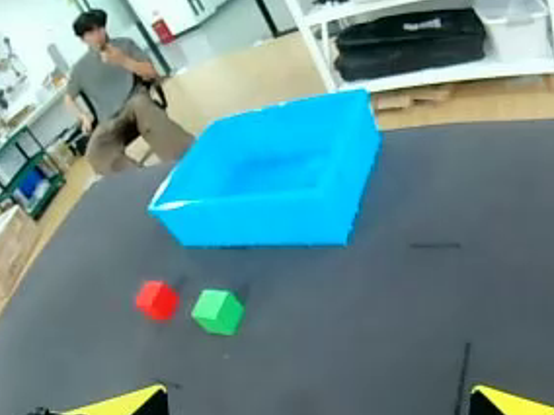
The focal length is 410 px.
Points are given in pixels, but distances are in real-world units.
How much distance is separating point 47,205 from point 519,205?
13.889ft

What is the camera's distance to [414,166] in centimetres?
41.8

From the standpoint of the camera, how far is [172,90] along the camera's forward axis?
3901mm

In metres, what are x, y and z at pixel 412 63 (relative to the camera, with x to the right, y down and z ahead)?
(0.598, -0.676, 1.745)

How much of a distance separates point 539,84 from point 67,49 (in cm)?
462.1

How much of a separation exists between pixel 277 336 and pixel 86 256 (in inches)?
16.75

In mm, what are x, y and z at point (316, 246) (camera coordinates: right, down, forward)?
(38, 37, 396)

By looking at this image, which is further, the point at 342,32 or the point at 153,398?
the point at 342,32

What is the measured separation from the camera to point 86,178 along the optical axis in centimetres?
353.8

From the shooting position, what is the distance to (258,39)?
12.615 ft

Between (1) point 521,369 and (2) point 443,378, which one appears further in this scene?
(2) point 443,378

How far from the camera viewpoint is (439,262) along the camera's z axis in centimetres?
31.6

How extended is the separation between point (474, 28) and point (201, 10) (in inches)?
117.89

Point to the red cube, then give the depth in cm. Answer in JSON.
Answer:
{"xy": [155, 297], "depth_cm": 41.5}

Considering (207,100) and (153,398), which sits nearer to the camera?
(153,398)

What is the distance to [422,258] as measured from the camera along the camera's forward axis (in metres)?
0.328

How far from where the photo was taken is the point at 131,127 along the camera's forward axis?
88.73 inches

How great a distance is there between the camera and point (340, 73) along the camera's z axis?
6.333 feet
